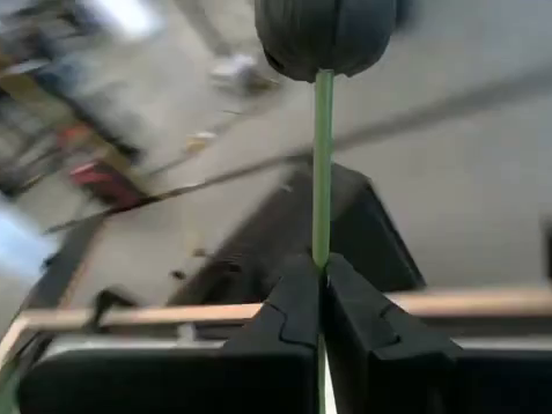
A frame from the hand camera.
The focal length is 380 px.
Prompt: Which is farther out, the surface at (162, 202) or the dark bud at (326, 32)?
Response: the surface at (162, 202)

Prompt: What distance separates the surface at (112, 362) from the camera?
Response: approx. 0.03 m

Prompt: what is distance between the dark bud at (326, 32) and the surface at (250, 115)
Response: approx. 2.62 m

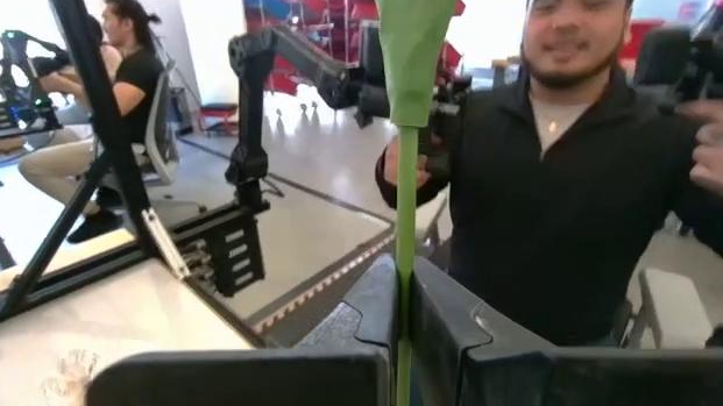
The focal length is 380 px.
Prompt: Which is farther out, the leaf at (415, 54) or the surface at (568, 66)?
Response: the surface at (568, 66)

Prompt: What distance separates the surface at (366, 251) from the camera?
Response: approx. 2.45 m

Prompt: what is distance between the leaf at (415, 54) and the surface at (621, 26)
Response: approx. 0.64 m

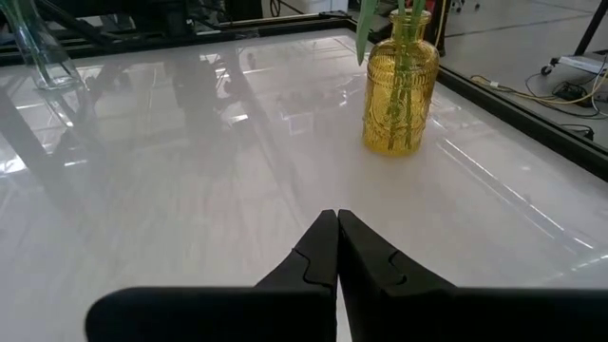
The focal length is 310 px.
Prompt: Which is farther out, the surface at (152, 248) or the surface at (146, 72)?
Response: the surface at (146, 72)

Prompt: What distance separates the surface at (494, 41) from the camera?
Response: approx. 3.22 m

Prompt: what is distance between the surface at (515, 206) and the surface at (146, 72)
Response: approx. 0.54 m

